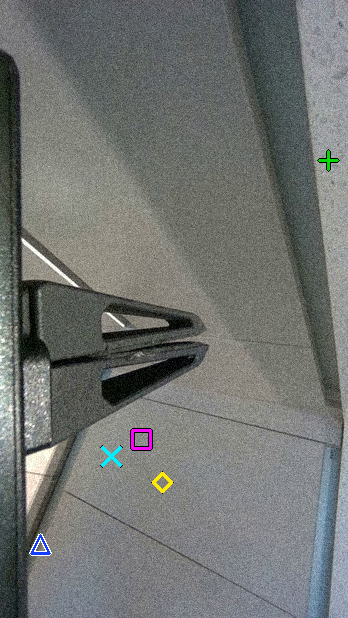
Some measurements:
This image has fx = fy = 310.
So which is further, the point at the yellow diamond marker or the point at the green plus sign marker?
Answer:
The point at the yellow diamond marker.
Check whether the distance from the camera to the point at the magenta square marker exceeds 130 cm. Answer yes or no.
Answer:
No.
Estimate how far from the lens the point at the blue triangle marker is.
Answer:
Approximately 89.8 cm.
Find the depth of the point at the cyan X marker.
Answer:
Approximately 93.3 cm.
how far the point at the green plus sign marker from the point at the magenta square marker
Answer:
Approximately 87.7 cm.
